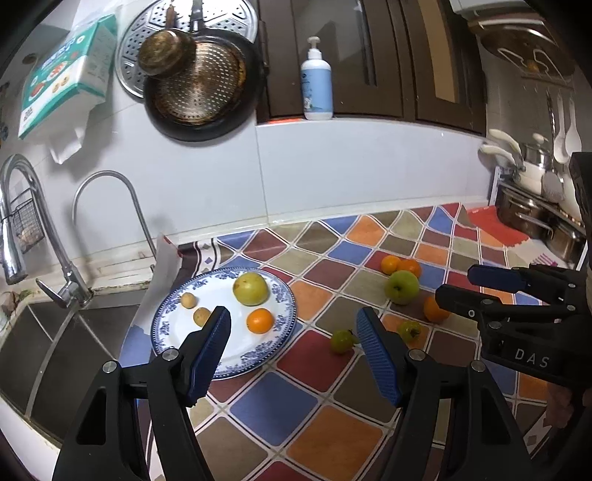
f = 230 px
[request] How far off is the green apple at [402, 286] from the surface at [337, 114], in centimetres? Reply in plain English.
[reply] The vector from the surface at [337, 114] to the green apple at [402, 286] has a length of 39.9 cm.
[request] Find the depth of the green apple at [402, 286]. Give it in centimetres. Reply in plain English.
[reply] From the viewpoint of this photo, the green apple at [402, 286] is 28.1 cm away.
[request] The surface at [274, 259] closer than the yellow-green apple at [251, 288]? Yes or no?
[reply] no
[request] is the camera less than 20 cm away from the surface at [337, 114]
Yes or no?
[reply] no
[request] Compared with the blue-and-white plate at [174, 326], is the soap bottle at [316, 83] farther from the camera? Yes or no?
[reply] yes
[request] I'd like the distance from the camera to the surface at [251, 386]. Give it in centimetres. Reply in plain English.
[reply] From where the picture was taken, the surface at [251, 386] is about 21.6 cm away.
